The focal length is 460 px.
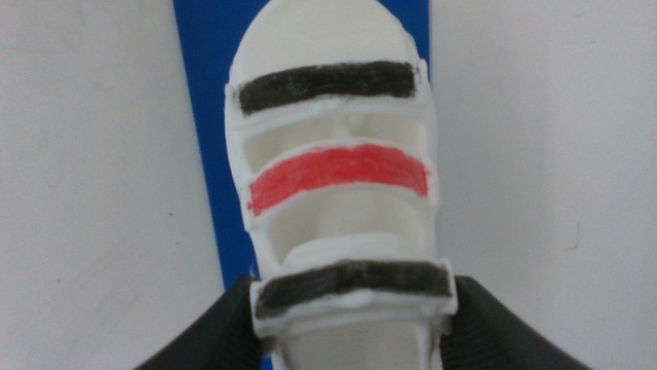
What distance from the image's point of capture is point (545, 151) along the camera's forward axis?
208 mm

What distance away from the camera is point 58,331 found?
194 millimetres

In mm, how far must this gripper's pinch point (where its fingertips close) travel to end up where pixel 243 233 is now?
91

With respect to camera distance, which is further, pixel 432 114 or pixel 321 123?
pixel 432 114

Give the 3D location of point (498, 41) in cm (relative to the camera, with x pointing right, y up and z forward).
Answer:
(6.8, 5.7, 18.7)

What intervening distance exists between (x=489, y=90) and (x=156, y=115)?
13.4 centimetres

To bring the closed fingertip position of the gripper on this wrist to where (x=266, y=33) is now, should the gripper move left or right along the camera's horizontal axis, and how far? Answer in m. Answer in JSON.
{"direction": "left", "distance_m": 0.023}

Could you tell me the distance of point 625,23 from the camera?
19.0 centimetres

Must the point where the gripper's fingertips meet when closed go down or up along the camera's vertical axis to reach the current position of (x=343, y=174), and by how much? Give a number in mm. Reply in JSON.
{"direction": "up", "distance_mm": 34}

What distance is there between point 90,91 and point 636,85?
222 millimetres

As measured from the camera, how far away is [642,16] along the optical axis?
190mm

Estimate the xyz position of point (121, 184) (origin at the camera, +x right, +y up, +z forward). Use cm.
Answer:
(-8.2, 0.0, 18.4)

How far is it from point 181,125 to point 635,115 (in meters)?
0.19

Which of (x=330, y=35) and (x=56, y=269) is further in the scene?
(x=56, y=269)

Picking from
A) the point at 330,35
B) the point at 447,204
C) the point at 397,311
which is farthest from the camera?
the point at 447,204

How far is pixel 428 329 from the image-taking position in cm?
10.7

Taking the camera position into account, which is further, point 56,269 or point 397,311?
point 56,269

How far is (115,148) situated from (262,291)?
0.11 metres

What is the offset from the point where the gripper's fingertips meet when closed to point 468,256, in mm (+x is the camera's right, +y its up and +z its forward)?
(59, -2, 100)

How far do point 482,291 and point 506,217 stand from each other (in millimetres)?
119

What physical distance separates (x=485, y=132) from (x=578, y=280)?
0.305ft

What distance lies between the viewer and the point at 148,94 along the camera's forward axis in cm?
17.7

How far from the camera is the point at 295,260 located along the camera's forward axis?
0.11m

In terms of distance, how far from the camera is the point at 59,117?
17.3 centimetres

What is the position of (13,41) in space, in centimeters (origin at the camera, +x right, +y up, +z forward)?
(-11.1, 5.0, 16.4)

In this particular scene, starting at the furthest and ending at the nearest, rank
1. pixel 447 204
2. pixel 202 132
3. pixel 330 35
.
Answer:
pixel 447 204, pixel 202 132, pixel 330 35

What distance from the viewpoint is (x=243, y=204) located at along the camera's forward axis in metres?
0.12
